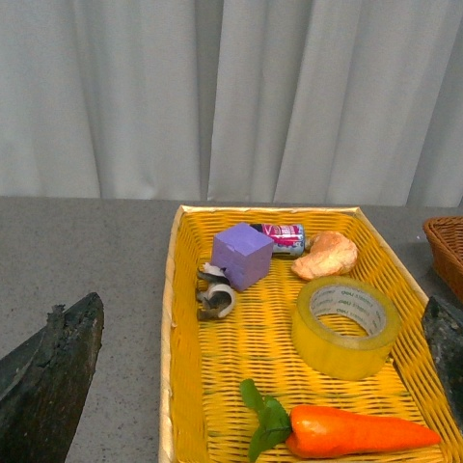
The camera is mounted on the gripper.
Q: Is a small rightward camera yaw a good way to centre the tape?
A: Yes
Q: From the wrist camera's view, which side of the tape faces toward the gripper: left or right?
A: Left
